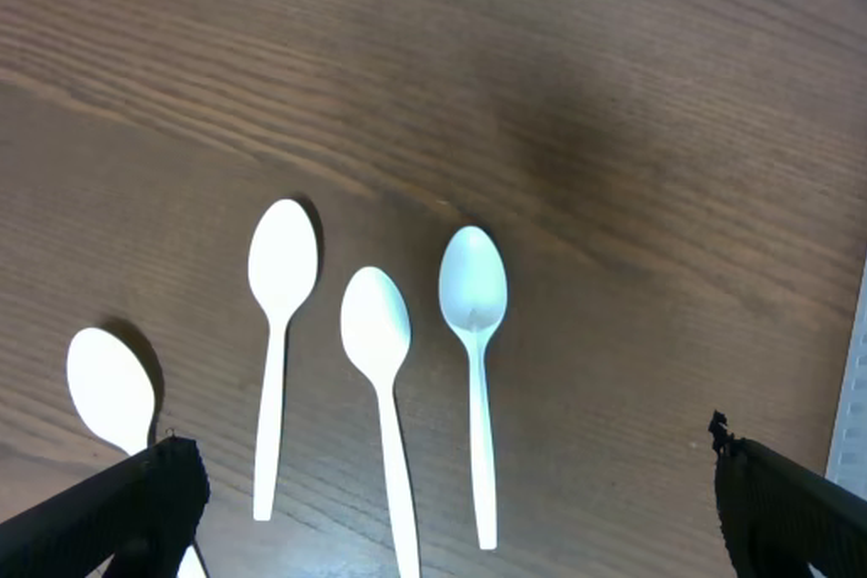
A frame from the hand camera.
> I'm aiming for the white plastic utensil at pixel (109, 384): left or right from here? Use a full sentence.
Relative to my fingers, the white plastic utensil at pixel (109, 384) is on my left.
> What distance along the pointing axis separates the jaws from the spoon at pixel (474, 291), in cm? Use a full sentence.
Along the gripper's pointing direction, the spoon at pixel (474, 291) lies ahead of the fingertips by 19.5 centimetres.
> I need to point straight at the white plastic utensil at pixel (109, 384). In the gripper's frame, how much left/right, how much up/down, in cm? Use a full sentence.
The in-plane displacement from the gripper axis to the white plastic utensil at pixel (109, 384) amounts to 17.9 centimetres to the left and 10.3 centimetres down.
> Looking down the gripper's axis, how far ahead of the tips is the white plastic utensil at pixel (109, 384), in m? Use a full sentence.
The white plastic utensil at pixel (109, 384) lies ahead of the gripper tips, along the gripper axis, by 0.157 metres.
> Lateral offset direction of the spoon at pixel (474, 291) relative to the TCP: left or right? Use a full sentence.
To line up with the spoon at pixel (474, 291), the gripper must shift right.
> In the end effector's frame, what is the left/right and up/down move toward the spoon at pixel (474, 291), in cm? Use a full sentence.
The in-plane displacement from the gripper axis to the spoon at pixel (474, 291) amounts to 1.1 centimetres to the right and 6.8 centimetres down.
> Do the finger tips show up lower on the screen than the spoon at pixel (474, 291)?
Yes.
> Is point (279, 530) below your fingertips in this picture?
Yes.
